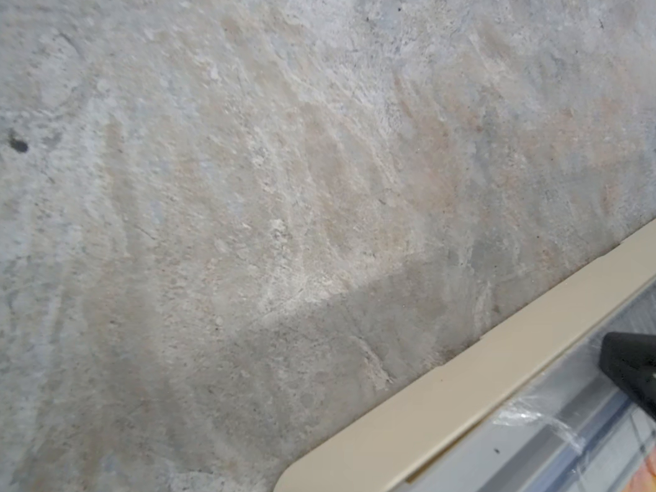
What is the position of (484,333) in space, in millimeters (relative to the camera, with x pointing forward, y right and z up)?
(198, 77, -41)

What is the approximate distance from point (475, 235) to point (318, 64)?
0.352ft

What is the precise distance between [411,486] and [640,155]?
0.328m

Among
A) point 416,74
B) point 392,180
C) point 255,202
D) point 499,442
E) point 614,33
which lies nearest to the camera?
point 499,442

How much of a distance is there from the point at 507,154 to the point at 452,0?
0.289 ft

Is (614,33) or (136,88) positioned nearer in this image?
(136,88)

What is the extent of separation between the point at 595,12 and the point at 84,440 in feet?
1.345

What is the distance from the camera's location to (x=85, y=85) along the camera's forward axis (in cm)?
14.7

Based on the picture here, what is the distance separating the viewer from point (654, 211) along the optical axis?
1.003 feet

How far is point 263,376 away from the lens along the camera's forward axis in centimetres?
14.5

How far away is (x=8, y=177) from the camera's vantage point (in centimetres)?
12.9

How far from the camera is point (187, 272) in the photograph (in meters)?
0.144

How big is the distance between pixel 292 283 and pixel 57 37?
10.7cm

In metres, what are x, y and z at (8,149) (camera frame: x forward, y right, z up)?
(0.131, -0.095, 0.026)

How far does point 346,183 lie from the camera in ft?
0.603

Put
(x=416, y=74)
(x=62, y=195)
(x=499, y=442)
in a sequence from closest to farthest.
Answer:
(x=499, y=442) < (x=62, y=195) < (x=416, y=74)

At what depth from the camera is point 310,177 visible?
17.6 cm

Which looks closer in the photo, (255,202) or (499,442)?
(499,442)

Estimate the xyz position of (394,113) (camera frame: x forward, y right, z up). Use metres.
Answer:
(0.207, 0.032, 0.059)

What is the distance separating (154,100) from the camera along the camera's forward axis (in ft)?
0.510

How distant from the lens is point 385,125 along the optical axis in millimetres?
202

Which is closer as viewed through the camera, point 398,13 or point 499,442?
point 499,442

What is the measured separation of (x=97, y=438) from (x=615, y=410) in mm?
167
